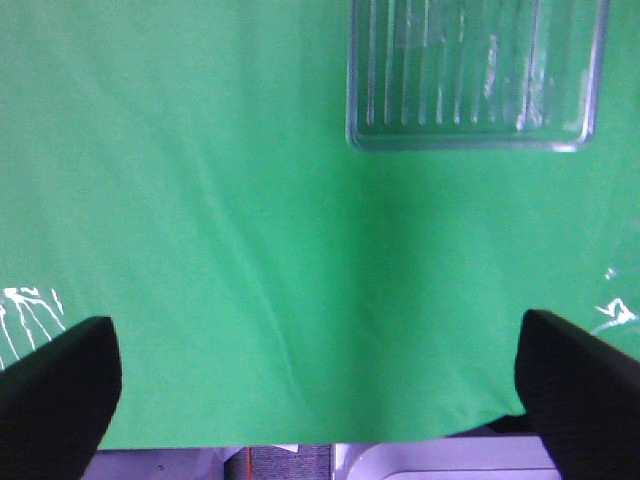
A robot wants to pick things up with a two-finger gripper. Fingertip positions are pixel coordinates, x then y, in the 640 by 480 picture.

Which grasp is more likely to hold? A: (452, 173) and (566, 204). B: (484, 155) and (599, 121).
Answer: B

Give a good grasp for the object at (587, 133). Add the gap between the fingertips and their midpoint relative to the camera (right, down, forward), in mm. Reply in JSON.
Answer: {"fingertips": [[530, 118], [546, 168]], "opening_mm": 32, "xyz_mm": [135, -45, 303]}

